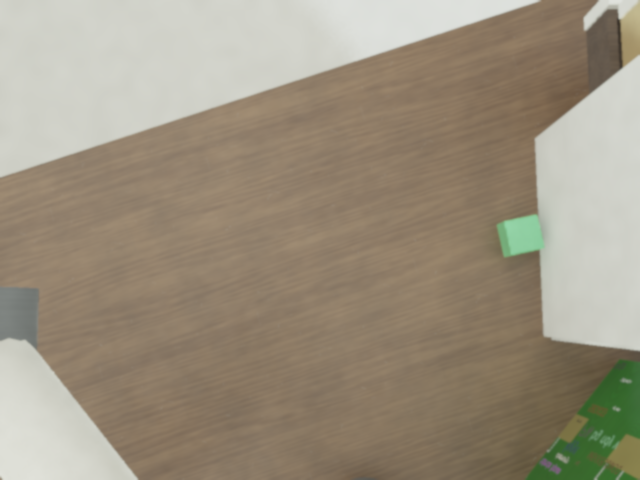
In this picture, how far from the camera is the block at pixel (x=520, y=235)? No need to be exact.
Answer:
32 inches
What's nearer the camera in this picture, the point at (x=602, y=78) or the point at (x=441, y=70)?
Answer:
The point at (x=602, y=78)
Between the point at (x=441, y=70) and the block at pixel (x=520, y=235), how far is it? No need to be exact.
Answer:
8 inches
